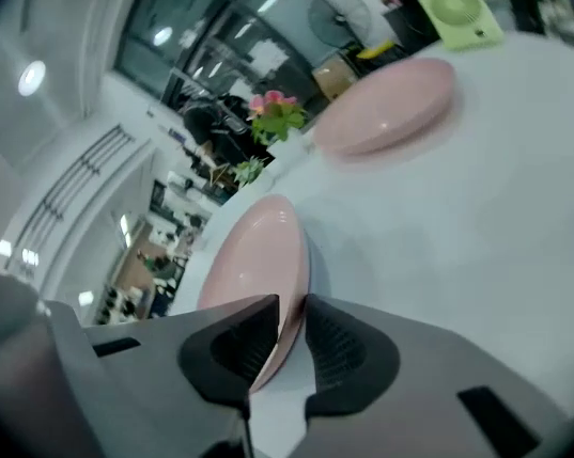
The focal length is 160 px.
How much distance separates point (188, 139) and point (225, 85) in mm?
1651

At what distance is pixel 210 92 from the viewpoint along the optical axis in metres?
2.720

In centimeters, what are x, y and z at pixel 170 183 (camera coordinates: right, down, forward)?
(-374.4, -141.7, 444.6)

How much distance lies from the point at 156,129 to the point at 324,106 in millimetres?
4324

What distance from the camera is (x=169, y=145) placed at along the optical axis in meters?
3.645

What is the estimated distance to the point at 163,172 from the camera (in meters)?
4.549

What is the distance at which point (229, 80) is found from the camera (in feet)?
8.219

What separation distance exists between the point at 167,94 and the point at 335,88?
12.742 ft

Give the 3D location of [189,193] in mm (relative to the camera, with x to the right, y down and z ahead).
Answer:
(-3101, -1084, 4657)

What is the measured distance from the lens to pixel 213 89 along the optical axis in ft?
8.735

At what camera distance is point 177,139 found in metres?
3.460

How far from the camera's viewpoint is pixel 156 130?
10.584 feet

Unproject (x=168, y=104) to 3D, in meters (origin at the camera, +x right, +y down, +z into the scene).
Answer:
(-3.010, -3.066, 2.867)

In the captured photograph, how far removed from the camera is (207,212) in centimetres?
542.6

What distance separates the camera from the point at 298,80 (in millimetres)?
2456
